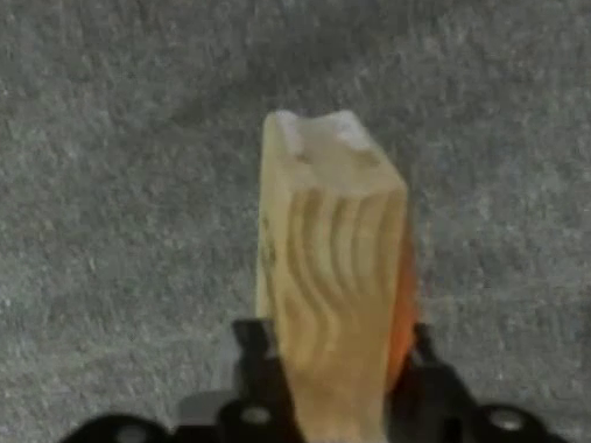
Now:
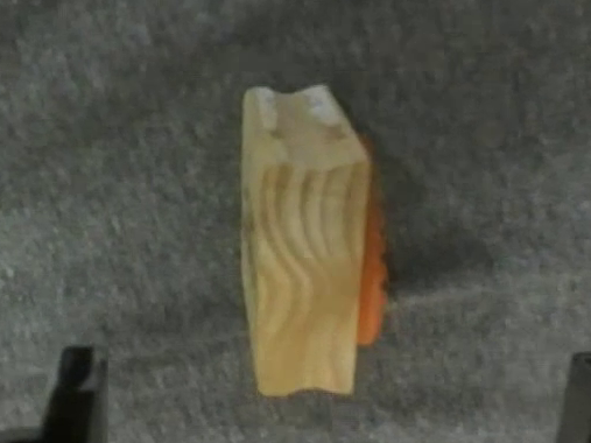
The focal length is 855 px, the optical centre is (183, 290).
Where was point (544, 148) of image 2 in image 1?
[428, 201]
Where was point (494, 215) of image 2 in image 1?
hidden
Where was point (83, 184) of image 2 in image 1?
[63, 231]
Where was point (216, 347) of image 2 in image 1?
[174, 361]
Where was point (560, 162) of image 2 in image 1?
[439, 211]
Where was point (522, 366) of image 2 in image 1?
hidden
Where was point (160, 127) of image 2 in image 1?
[122, 187]
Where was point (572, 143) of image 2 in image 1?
[448, 196]
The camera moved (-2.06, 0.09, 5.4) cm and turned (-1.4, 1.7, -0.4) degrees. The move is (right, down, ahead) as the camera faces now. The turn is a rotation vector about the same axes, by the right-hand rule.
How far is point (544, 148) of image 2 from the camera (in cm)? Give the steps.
In image 1: (428, 201)
Lens distortion: small
With the camera's turn undone = (428, 201) rotated by (1.4, -1.7, 0.4) degrees = (402, 182)
Parallax in x = 402 − 544 = -142 px
Pixels from centre = 402 − 183 = 219 px
Depth = (focal length × move right − pixels from centre × move ahead) ÷ parallax = (855 × (-2.06) − 219 × 5.4) ÷ (-142) = (-1761.3 − 1182.6) ÷ (-142) = -2943.9 ÷ (-142) = 20.7 cm
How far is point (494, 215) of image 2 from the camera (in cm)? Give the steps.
In image 1: hidden, so can't triangulate
Depth ≈ 21.1 cm
